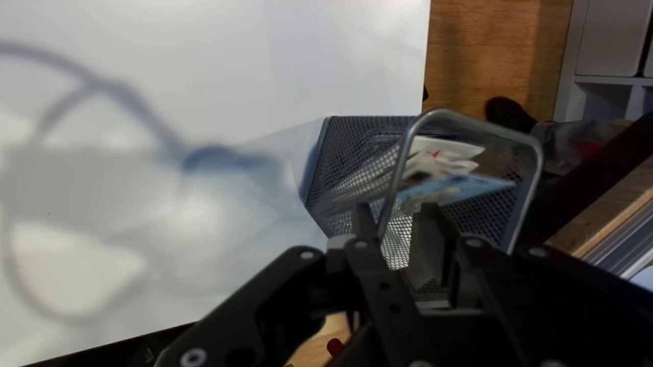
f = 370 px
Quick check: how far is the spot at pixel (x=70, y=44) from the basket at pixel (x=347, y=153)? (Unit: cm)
Around 15.6 cm, point to point.
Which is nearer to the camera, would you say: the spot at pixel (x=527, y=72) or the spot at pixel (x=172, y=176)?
Looks like the spot at pixel (x=172, y=176).
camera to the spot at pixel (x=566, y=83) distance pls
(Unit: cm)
Its depth is about 137.6 cm.
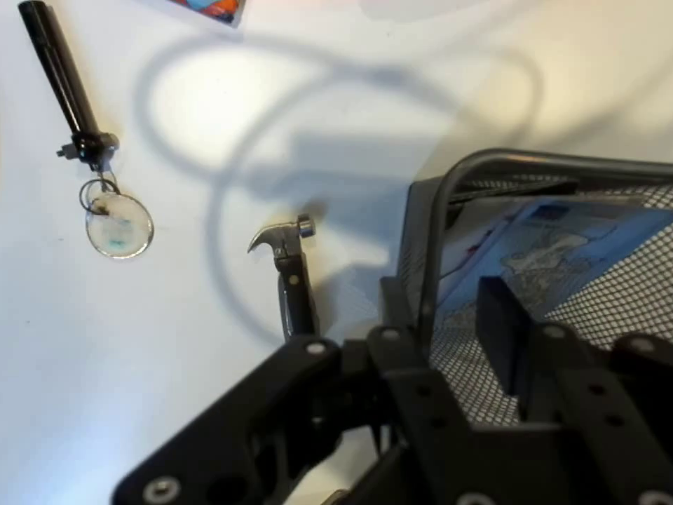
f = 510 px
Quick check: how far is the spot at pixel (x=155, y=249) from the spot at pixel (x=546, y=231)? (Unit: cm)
Around 18.2 cm, point to point.
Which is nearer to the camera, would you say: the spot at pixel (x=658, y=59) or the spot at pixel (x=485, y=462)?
Looks like the spot at pixel (x=485, y=462).
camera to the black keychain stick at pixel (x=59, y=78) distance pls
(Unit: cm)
Its depth is about 22.8 cm.
